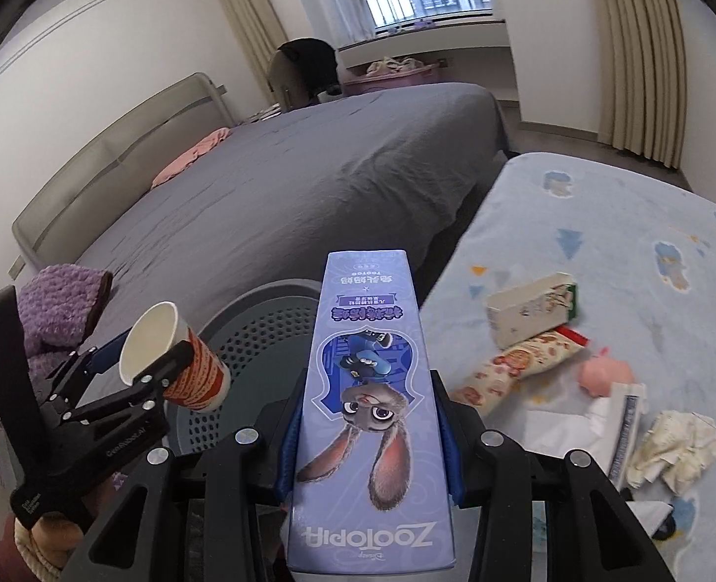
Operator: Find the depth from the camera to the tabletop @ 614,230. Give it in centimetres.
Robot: 27.4 centimetres.
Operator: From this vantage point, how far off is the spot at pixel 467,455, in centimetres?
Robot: The spot at pixel 467,455 sits about 6.7 centimetres away.
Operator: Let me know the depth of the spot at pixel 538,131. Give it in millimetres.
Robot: Looks like 1479 millimetres.
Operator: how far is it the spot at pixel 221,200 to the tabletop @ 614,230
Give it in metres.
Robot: Straight line: 0.781 metres.
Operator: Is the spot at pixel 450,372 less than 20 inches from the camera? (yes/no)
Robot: Yes.
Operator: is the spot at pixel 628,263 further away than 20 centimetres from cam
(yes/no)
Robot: Yes.
